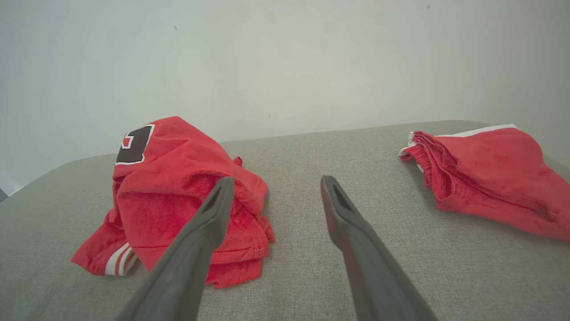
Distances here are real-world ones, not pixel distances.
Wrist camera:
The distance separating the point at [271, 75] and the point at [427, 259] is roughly 51.2 cm.
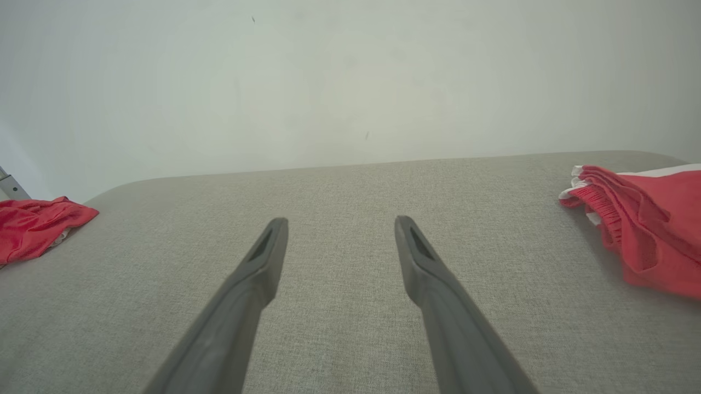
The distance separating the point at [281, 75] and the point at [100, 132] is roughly 57.5 cm.
